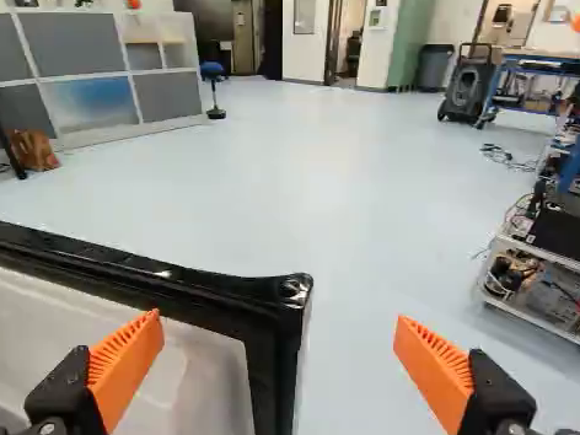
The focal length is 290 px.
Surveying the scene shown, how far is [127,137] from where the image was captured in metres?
3.55

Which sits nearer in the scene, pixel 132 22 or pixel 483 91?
pixel 132 22

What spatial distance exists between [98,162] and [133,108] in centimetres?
100.3

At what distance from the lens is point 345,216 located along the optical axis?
195.6 centimetres

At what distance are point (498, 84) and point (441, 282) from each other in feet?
12.51

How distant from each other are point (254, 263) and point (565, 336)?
1286mm

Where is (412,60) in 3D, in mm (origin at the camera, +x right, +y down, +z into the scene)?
(2557, -3248, 6652)

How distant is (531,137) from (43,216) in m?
5.21

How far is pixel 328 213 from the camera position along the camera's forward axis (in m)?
2.00

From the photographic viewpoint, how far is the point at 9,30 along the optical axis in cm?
256.8

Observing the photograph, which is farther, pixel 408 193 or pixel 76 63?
pixel 76 63

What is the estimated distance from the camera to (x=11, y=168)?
8.820 ft

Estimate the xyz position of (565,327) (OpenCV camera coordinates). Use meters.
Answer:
(1.015, 0.404, 1.044)

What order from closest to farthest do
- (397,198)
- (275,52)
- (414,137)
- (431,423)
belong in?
1. (431,423)
2. (397,198)
3. (414,137)
4. (275,52)

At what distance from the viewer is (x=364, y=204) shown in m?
2.12

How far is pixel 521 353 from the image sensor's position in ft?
3.42

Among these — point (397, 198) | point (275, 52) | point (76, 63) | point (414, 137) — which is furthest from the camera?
point (275, 52)

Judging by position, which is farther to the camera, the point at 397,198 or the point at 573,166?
the point at 397,198

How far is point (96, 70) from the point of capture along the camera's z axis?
3.15 meters

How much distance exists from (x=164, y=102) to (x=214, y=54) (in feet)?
14.70

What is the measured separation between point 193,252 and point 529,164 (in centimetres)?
323.4

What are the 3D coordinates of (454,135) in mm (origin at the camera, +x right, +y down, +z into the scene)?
(2013, -984, 3804)

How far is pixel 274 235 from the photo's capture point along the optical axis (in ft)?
5.71
